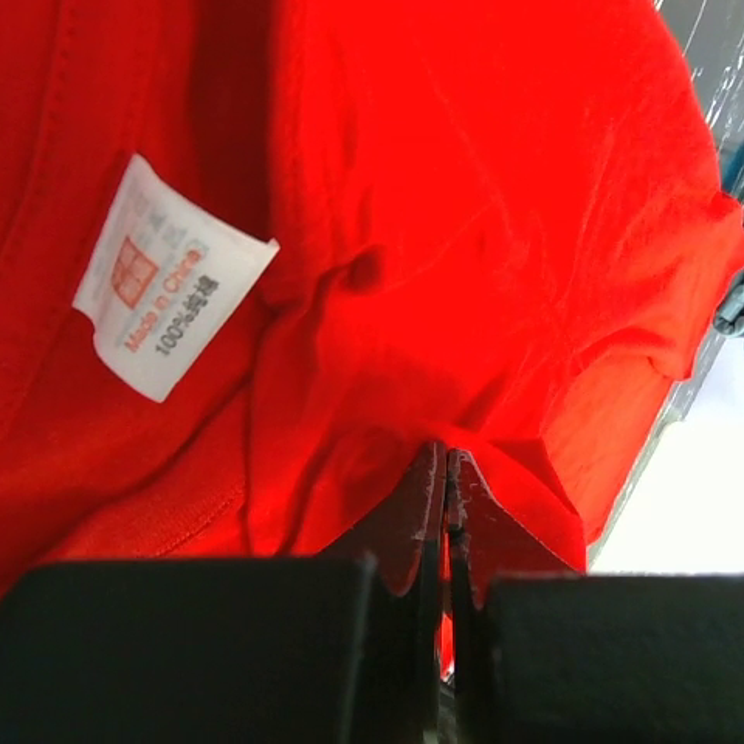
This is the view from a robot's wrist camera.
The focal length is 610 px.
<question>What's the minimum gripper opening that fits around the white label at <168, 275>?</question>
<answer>2.1 centimeters.</answer>
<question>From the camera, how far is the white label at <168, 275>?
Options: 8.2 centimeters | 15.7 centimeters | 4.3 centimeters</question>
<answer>8.2 centimeters</answer>
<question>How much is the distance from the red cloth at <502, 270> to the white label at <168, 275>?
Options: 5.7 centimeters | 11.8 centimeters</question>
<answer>11.8 centimeters</answer>
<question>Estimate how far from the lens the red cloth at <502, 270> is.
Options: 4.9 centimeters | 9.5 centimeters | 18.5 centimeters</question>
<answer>18.5 centimeters</answer>
